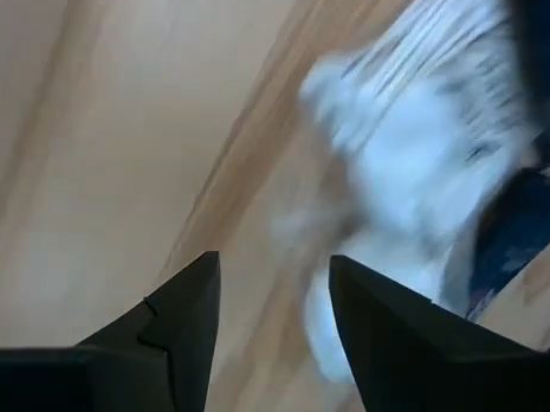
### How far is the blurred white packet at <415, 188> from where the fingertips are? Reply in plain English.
90 mm.

